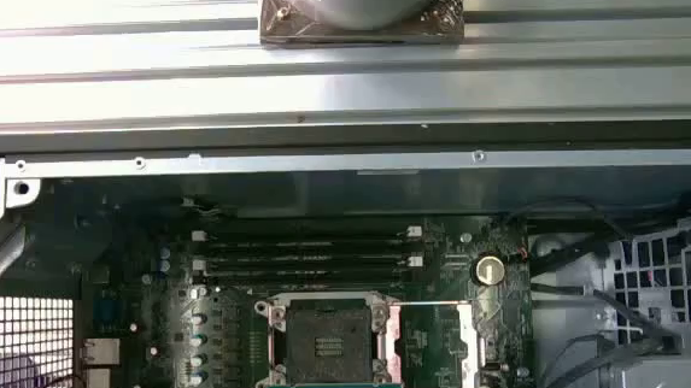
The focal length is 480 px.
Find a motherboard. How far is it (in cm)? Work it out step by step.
Position in the image: (221, 309)
Opposite edges: (85, 357), (533, 352)
Span in pixels = √((533 − 85)² + (357 − 352)²) = 448 px
True span ≈ 30.2 cm
Depth = focal length × true span / span in pixels = 480 × 30.2 / 448 = 32.4 cm
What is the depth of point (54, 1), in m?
0.383
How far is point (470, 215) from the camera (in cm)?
34.1
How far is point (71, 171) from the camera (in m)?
0.197
